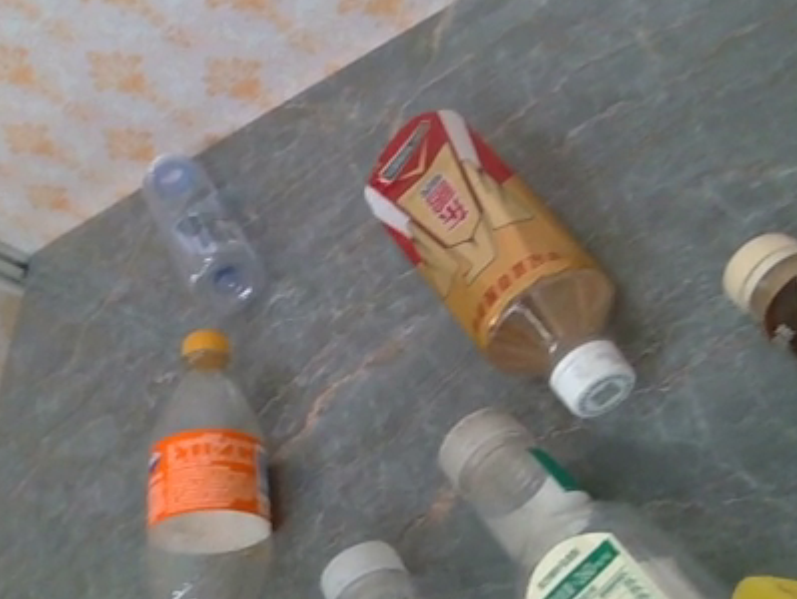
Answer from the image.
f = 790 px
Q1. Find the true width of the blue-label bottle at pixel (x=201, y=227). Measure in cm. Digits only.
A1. 5.3

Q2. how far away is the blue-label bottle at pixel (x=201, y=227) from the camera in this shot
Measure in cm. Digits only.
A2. 55.8

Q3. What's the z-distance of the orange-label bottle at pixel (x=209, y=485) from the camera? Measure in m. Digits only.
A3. 0.429

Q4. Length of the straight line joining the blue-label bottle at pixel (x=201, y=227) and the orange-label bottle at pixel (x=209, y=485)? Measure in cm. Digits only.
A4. 20.5

